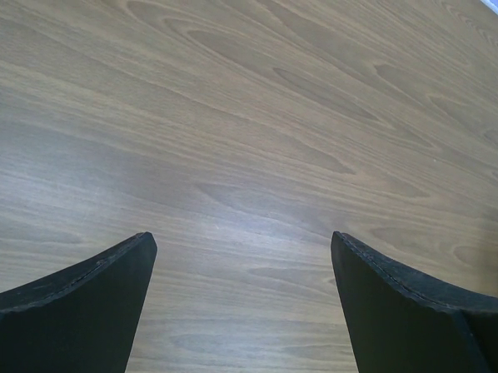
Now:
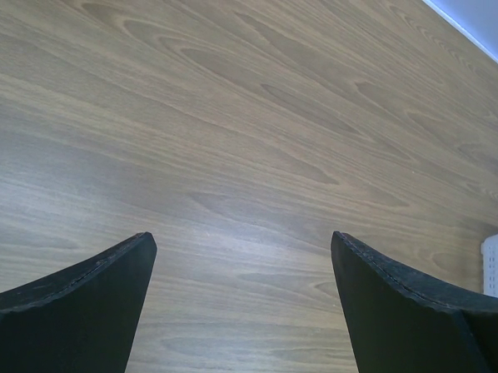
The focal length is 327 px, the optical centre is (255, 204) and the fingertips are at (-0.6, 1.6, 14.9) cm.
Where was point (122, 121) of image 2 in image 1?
[126, 109]
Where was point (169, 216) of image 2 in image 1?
[176, 208]
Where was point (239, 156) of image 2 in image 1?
[250, 145]
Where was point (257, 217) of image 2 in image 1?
[269, 209]
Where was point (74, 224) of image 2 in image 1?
[78, 218]
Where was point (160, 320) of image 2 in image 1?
[168, 317]
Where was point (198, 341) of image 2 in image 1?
[207, 338]
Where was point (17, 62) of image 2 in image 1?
[15, 48]
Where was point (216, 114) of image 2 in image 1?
[226, 100]
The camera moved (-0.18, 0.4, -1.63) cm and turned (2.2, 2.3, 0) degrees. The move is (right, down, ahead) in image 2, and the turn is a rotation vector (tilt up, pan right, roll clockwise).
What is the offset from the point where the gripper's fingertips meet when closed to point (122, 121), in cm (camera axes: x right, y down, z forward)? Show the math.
Match in image 1: (126, 109)
Lens distortion: small
Without the rotation = (126, 109) rotated by (-2.2, -2.3, 0) degrees = (112, 121)
Disparity in x = 112 - 122 = -10 px
Pixels from centre = 112 - 255 = -143 px
Depth = (focal length × move right - pixels from centre × move ahead) / disparity = (327 × (-0.18) - (-143) × (-1.63)) / (-10) = (-58.86 - 233.09) / (-10) = -291.95 / (-10) = 29.2 cm
Right of the camera ≈ -12.0 cm
Down from the camera ≈ -7.5 cm
From the fingertips = (right, down, depth) - fingertips = (-12.0, -7.5, 29.2) - (-0.6, 1.6, 14.9) = (-11.4, -9.1, 14.3) cm
Would closing now pinch that exact spot? no
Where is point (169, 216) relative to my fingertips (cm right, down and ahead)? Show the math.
Match in image 1: (176, 208)
Lens distortion: small
Without the rotation = (176, 208) rotated by (-2.2, -2.3, 0) degrees = (162, 221)
Disparity in x = 162 - 169 = -7 px, too small to triangulate
Depth ≈ 30.2 cm
Right of the camera = (x - centre x) × depth / focal length = (169 - 255) × 30.2 / 327 = -7.9 cm
Down from the camera = (y - centre y) × depth / focal length = (216 - 204) × 30.2 / 327 = 1.1 cm
From the fingertips = (right, down, depth) - fingertips = (-7.9, 1.1, 30.2) - (-0.6, 1.6, 14.9) = (-7.3, -0.5, 15.3) cm
Would closing now pinch that exact spot? no
